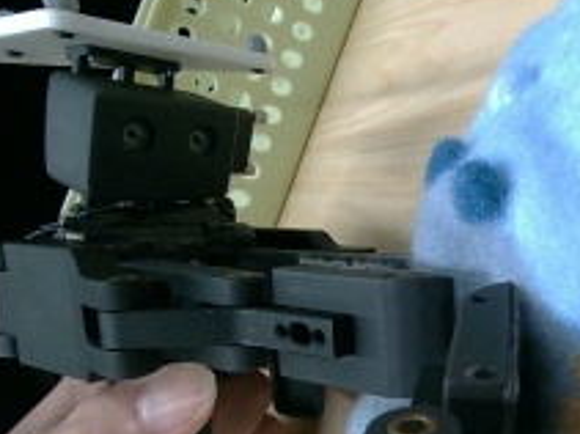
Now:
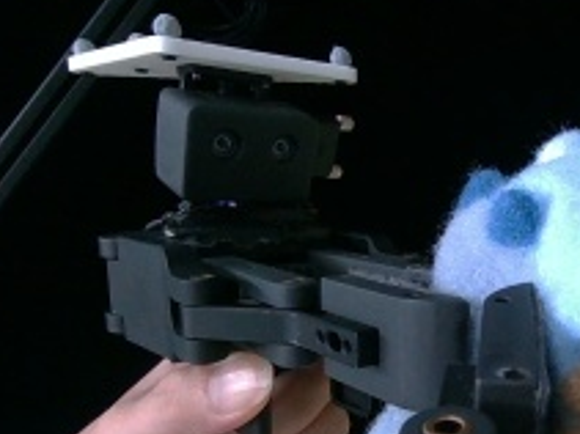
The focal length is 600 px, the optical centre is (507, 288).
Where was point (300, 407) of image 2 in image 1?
moved
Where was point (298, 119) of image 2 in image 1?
moved
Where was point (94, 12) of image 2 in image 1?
out of view
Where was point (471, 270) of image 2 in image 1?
moved
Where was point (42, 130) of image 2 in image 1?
out of view
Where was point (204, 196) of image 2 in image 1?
moved
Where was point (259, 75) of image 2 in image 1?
moved
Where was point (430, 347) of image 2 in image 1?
moved
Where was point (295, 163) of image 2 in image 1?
moved
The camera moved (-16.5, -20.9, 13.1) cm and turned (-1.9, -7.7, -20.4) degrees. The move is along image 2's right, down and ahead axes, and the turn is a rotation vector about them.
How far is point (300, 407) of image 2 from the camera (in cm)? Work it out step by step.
In image 1: it moved, so can't triangulate
Depth ≈ 18.6 cm
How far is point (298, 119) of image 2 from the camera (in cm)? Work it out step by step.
In image 1: it moved, so can't triangulate
Depth ≈ 19.6 cm
